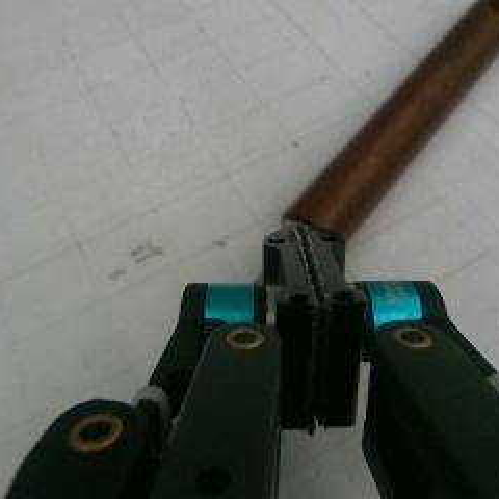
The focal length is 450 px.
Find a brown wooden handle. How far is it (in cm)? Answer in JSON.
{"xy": [337, 202], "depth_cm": 10.0}
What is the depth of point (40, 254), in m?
0.12
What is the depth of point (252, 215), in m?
0.13
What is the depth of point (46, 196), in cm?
13.5
